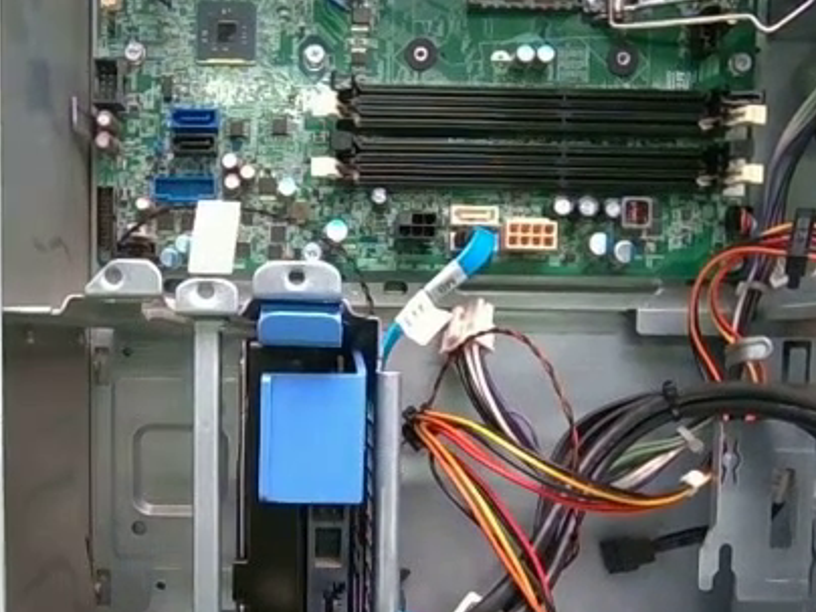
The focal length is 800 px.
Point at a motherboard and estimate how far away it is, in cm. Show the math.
Pixel: (388, 71)
Endpoints: (93, 87), (750, 87)
Apparent size = 750 - 93 = 657 px
Real size ≈ 24.2 cm
Depth = focal length * real size / apparent size = 800 * 24.2 / 657 = 29.5 cm
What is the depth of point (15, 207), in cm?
22.9
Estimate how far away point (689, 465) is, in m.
0.32
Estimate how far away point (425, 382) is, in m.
0.31
